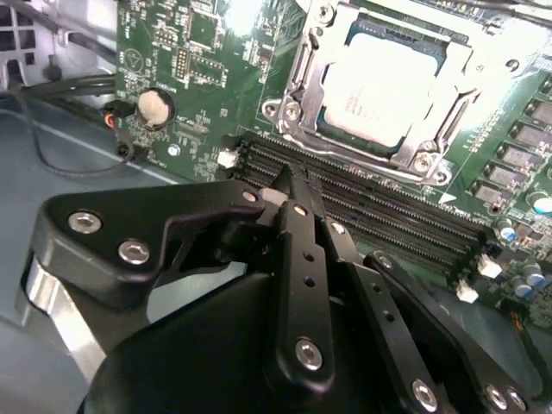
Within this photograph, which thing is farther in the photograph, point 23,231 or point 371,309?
point 23,231

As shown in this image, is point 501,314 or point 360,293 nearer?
point 360,293

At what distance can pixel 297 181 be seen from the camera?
0.141 metres

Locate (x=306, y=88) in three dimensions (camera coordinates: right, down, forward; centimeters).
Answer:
(1.6, -5.7, 16.5)

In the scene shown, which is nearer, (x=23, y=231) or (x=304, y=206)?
(x=304, y=206)

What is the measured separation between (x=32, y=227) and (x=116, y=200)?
0.364 feet

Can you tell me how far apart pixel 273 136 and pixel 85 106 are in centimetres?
14.3

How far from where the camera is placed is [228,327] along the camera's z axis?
0.069 metres

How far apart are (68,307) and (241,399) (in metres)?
0.038

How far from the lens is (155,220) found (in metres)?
0.080

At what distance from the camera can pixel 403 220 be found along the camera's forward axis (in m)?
0.188

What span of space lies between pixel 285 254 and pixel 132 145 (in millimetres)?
155

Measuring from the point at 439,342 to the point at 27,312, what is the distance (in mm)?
102

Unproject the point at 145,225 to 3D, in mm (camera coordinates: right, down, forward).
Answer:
(-29, 5, 77)

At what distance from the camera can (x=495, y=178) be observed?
15.9cm

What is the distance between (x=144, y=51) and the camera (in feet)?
0.617

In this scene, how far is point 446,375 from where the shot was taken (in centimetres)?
8.7

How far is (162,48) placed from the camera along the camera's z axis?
0.605 feet

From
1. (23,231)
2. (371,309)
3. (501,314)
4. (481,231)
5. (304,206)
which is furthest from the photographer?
(501,314)

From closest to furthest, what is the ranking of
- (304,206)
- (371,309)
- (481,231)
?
(371,309) → (304,206) → (481,231)

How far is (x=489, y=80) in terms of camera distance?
14.4 cm

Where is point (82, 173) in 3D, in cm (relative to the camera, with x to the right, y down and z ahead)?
(-10.8, -1.8, 19.2)

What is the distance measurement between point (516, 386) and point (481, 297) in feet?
0.435
